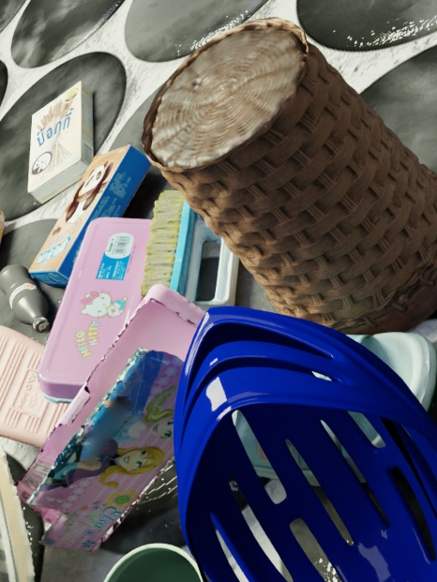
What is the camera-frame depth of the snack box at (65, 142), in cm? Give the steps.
Opposite edges: (80, 81), (41, 203)
True size across the line of sight ≈ 15.4 cm
Apparent size = √((80 − 41)² + (203 − 81)²) = 128 px
Focal length ≈ 860 px
Distance from the camera = focal length × true size ÷ apparent size = 860 × 15.4 ÷ 128 = 103.5 cm
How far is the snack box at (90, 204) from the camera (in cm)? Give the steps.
Opposite edges: (132, 146), (50, 285)
True size across the line of sight ≈ 16.6 cm
Apparent size = √((132 − 50)² + (285 − 146)²) = 161 px
Distance from the camera = focal length × true size ÷ apparent size = 860 × 16.6 ÷ 161 = 88.7 cm
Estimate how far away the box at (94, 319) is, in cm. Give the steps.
Opposite edges: (131, 218), (65, 401)
True size across the line of sight ≈ 17.0 cm
Apparent size = √((131 − 65)² + (401 − 218)²) = 195 px
Distance from the camera = focal length × true size ÷ apparent size = 860 × 17.0 ÷ 195 = 75.0 cm
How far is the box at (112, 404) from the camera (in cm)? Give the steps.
Opposite edges: (203, 309), (46, 544)
True size across the line of sight ≈ 19.8 cm
Apparent size = √((203 − 46)² + (544 − 309)²) = 283 px
Distance from the camera = focal length × true size ÷ apparent size = 860 × 19.8 ÷ 283 = 60.2 cm
